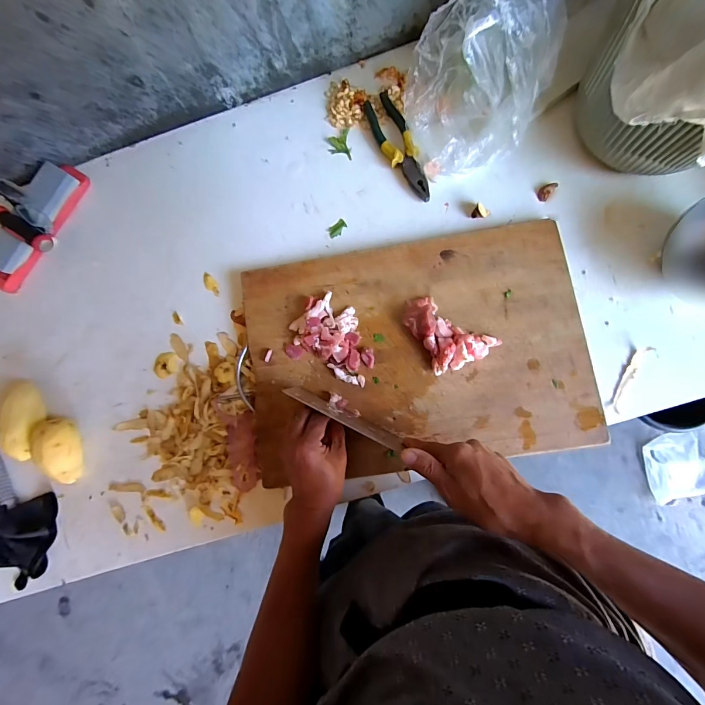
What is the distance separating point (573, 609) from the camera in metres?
0.30

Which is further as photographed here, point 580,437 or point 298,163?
point 298,163

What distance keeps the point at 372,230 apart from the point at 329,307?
14.8cm

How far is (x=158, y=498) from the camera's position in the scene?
54.8 centimetres

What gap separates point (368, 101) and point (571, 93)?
31.3 centimetres

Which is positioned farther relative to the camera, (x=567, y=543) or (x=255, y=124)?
(x=255, y=124)

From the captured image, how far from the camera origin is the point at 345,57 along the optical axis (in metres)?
0.60

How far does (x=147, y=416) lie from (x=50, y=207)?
0.40 meters

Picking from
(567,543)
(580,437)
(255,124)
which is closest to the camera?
(567,543)

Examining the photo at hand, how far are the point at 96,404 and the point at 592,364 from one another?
761mm

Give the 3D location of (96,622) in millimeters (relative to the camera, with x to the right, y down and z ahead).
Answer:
(-960, 1012, 1329)

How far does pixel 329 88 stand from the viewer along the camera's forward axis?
0.61m

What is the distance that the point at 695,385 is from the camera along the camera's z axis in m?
0.49

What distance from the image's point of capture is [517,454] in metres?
0.49

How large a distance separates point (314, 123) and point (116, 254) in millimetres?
408

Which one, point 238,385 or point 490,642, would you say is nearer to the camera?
point 490,642

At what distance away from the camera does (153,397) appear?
565 mm

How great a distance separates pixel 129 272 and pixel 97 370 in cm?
17.2

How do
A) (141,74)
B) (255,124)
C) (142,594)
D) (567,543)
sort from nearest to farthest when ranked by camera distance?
(567,543) → (141,74) → (255,124) → (142,594)

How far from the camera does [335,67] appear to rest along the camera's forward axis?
2.029ft

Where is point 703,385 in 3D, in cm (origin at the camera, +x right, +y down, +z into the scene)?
(48.4, 4.6, 48.8)

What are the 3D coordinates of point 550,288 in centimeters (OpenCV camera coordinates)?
(29.0, -9.3, 51.9)

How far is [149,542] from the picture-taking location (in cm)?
54.5
